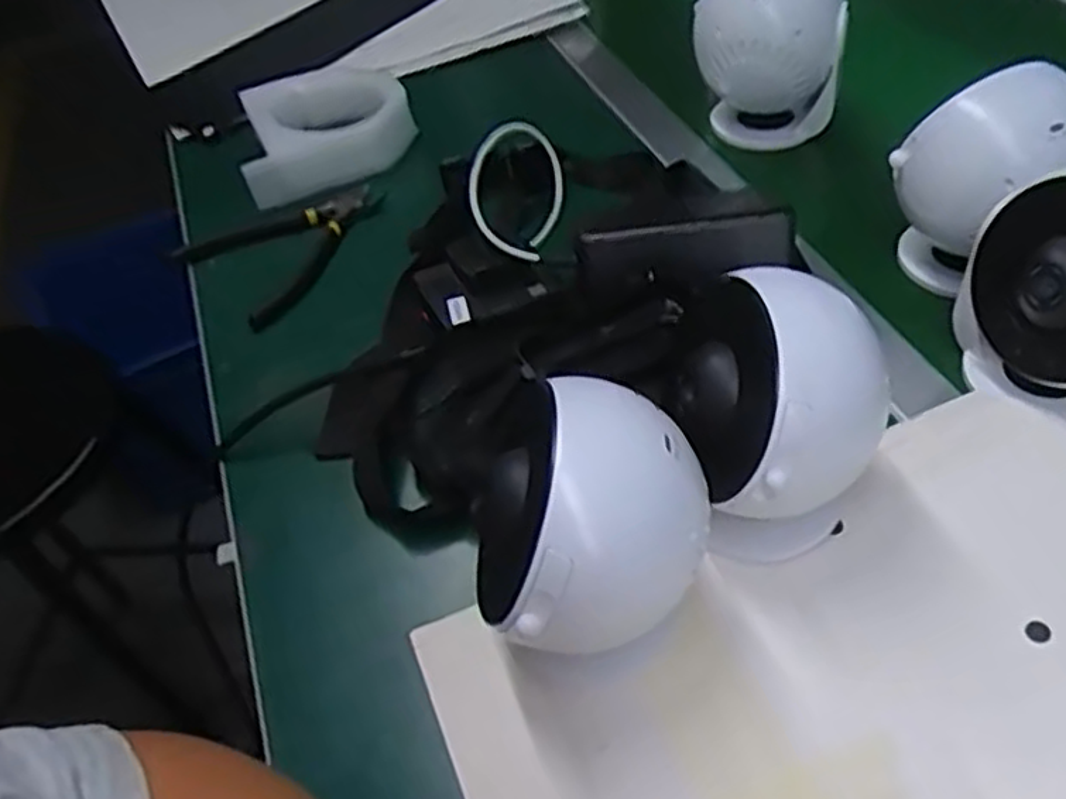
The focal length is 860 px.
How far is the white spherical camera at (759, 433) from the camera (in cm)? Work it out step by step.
Endpoints: (774, 266), (774, 560)
Actual size ≈ 13.1 cm
Size in pixels = 560 − 266 = 294 px
Depth = focal length × actual size ÷ size in pixels = 860 × 13.1 ÷ 294 = 38.3 cm
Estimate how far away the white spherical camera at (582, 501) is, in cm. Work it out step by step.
Endpoints: (582, 375), (582, 655)
Actual size ≈ 10.7 cm
Size in pixels = 655 − 375 = 280 px
Depth = focal length × actual size ÷ size in pixels = 860 × 10.7 ÷ 280 = 32.9 cm
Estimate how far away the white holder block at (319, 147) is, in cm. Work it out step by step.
Endpoints: (240, 168), (412, 115)
Actual size ≈ 14.3 cm
Size in pixels = √((412 − 240)² + (168 − 115)²) = 180 px
Depth = focal length × actual size ÷ size in pixels = 860 × 14.3 ÷ 180 = 68.3 cm
